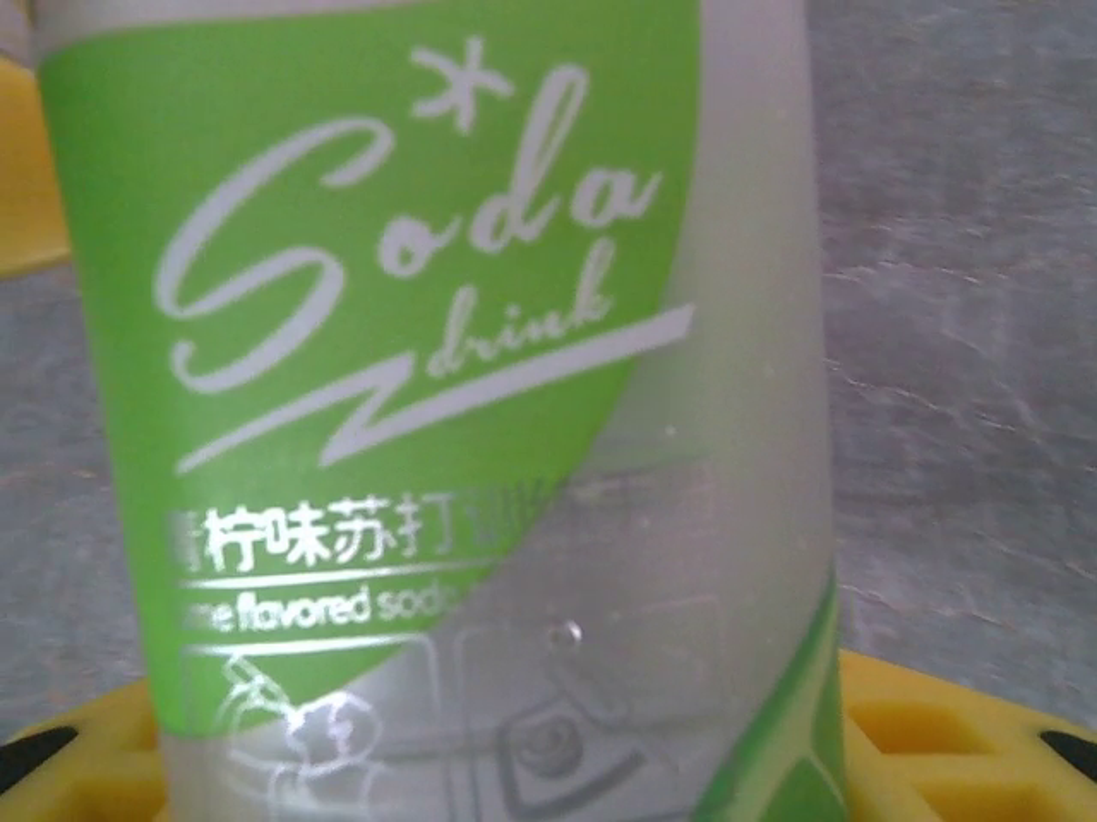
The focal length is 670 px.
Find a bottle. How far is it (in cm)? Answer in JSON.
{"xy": [451, 278], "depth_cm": 5.2}
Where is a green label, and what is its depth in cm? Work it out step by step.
Location: (374, 238)
Edge pixels: (104, 394), (662, 293)
Apparent size = sqrt((662 - 104)^2 + (394 - 293)^2) = 567 px
Real size ≈ 4.6 cm
Distance = focal length * real size / apparent size = 670 * 4.6 / 567 = 5.4 cm
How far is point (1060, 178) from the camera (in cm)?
24.0
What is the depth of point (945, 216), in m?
0.249
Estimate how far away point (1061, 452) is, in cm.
21.2
